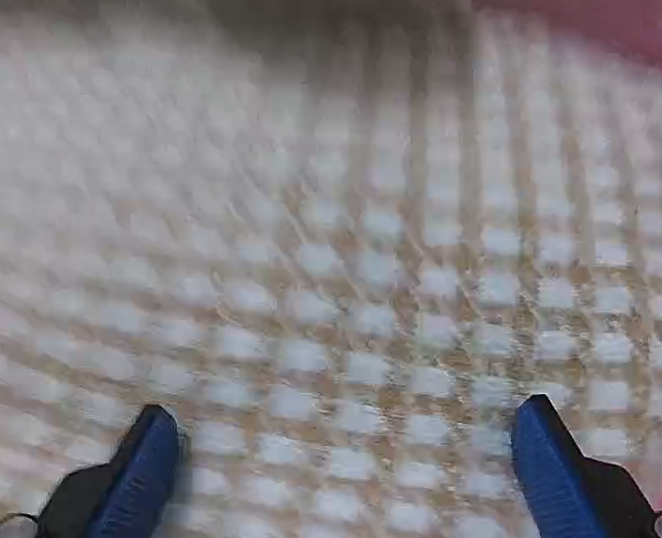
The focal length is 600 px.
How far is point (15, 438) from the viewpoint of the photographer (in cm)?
11.8

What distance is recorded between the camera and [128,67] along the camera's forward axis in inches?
7.46

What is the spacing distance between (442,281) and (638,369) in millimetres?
50

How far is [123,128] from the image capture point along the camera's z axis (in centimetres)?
17.3

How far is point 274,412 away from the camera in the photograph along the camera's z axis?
4.86 inches

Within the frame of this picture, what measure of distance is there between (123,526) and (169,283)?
0.221 feet

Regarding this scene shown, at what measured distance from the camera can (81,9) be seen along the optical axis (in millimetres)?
213

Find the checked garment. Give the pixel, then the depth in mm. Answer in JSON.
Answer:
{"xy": [348, 255], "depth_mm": 143}

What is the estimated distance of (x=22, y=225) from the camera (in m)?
0.153

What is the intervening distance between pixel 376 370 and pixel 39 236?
98 mm

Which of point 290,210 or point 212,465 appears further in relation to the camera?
point 290,210

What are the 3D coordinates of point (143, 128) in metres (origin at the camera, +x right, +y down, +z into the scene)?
(-0.057, -0.043, 0.172)

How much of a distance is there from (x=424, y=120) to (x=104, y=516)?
5.18 inches

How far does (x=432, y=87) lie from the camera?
17.3 centimetres

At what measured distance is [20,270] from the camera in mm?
144

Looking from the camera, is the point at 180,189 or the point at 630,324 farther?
the point at 180,189

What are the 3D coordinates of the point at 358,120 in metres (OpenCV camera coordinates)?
(0.008, -0.042, 0.167)

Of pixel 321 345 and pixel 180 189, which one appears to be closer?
pixel 321 345
